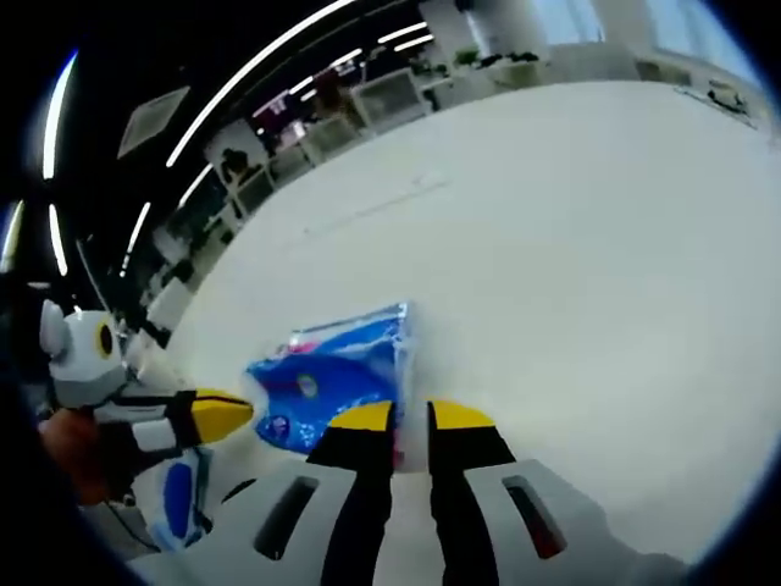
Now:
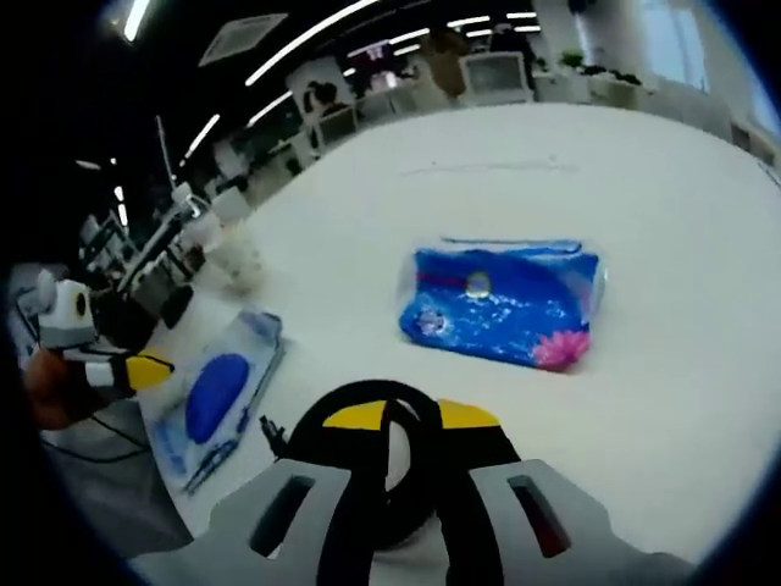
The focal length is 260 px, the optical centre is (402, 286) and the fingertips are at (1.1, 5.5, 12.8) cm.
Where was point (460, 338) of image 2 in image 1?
[303, 439]
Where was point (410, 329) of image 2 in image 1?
[268, 436]
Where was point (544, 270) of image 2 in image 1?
[355, 361]
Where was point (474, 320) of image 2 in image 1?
[311, 420]
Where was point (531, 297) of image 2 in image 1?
[351, 389]
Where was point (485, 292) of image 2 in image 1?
[314, 391]
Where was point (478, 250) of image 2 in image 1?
[297, 354]
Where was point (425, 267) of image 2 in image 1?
[262, 379]
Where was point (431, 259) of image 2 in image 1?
[260, 372]
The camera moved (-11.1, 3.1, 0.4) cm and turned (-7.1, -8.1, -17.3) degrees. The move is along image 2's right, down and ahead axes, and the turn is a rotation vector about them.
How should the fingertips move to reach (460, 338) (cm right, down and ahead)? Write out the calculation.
Match in image 1: (303, 439)
Lens distortion: too large to triangulate
Depth by eye ≈ 16.4 cm
Right of the camera ≈ 3.8 cm
Down from the camera ≈ 3.4 cm
Offset = (right, down, depth) - fingertips = (3.8, 3.4, 16.4) - (1.1, 5.5, 12.8) = (2.7, -2.1, 3.6) cm
Would closing now pinch that exact spot? no
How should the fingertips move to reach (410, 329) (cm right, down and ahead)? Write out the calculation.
Match in image 1: (268, 436)
Lens distortion: too large to triangulate
Depth by eye ≈ 17.7 cm
Right of the camera = (x - centre x) · depth / focal length = (410 - 402) · 17.7 / 260 = 0.5 cm
Down from the camera = (y - centre y) · depth / focal length = (329 - 286) · 17.7 / 260 = 2.9 cm
Offset = (right, down, depth) - fingertips = (0.5, 2.9, 17.7) - (1.1, 5.5, 12.8) = (-0.6, -2.6, 4.9) cm
Would closing now pinch that exact spot? no
